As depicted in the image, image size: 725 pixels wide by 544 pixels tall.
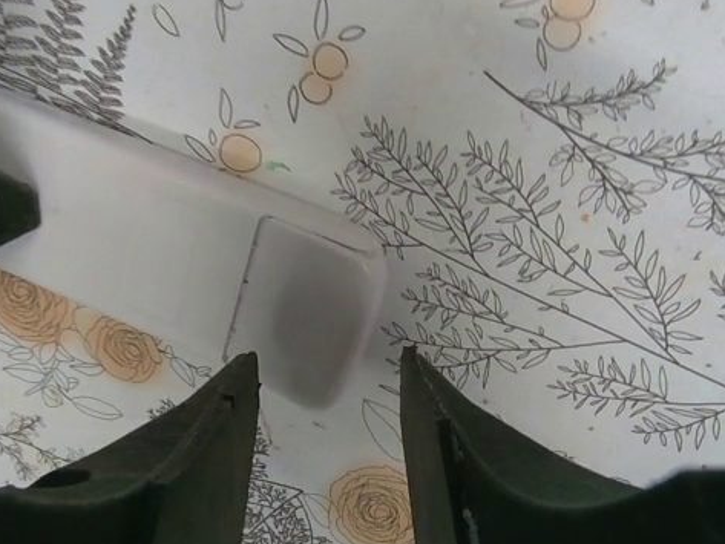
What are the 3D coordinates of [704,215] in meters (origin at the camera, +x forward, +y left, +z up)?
(0.155, -0.086, 0.014)

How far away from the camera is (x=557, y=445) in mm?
184

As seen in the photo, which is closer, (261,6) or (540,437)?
(261,6)

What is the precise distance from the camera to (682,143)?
151 millimetres

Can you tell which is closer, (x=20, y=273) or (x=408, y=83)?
(x=408, y=83)

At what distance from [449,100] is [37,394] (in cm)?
18.2

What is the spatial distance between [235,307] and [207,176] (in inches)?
1.47

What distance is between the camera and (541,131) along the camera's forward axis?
0.514 feet

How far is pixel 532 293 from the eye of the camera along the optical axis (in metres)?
0.170

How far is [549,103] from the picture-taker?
154 millimetres

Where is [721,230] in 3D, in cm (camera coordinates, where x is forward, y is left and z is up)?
(15.6, -9.1, 1.0)

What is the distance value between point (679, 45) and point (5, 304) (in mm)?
222

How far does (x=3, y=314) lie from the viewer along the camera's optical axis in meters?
0.211

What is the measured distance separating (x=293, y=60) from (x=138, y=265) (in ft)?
0.238

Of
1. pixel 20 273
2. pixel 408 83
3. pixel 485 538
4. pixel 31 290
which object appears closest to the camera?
pixel 485 538

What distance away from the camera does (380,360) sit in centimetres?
18.6

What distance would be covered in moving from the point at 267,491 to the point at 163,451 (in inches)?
5.45

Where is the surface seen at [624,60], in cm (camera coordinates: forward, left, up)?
(14.8, -6.3, 5.1)

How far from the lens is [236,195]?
16.2 cm

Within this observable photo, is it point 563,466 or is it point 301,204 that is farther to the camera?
point 301,204

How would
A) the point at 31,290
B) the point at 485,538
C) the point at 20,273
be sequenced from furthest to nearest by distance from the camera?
the point at 31,290 → the point at 20,273 → the point at 485,538

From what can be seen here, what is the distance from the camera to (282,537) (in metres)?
0.217
